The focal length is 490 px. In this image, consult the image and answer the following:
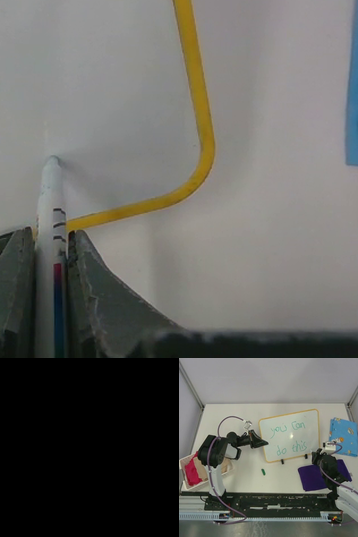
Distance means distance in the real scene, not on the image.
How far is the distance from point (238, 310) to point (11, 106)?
133 millimetres

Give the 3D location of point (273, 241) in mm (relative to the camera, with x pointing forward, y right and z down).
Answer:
(240, 41, 29)

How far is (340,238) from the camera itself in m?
0.241

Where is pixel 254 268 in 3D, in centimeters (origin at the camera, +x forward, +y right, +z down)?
(23.5, 3.2, 4.0)

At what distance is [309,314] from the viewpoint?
0.228 metres

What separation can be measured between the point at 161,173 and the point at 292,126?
0.083 meters

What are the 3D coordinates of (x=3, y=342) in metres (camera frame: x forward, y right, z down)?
(0.065, -0.024, 0.023)

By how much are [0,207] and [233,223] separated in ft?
0.357

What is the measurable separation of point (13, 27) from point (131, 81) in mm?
48

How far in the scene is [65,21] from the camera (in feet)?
0.563

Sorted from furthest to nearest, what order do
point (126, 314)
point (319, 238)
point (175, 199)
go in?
1. point (319, 238)
2. point (175, 199)
3. point (126, 314)

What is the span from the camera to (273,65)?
0.901 feet

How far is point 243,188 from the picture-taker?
249mm

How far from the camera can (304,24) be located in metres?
0.283

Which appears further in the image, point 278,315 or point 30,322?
point 278,315

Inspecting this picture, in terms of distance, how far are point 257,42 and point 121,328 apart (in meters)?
0.231

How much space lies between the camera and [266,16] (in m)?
0.286

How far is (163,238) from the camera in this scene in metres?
0.240

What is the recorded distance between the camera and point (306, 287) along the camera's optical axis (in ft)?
0.762

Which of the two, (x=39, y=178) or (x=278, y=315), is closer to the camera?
(x=39, y=178)

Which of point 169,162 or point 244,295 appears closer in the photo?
point 169,162

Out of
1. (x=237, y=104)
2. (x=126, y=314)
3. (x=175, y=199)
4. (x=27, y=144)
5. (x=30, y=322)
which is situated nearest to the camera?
(x=126, y=314)
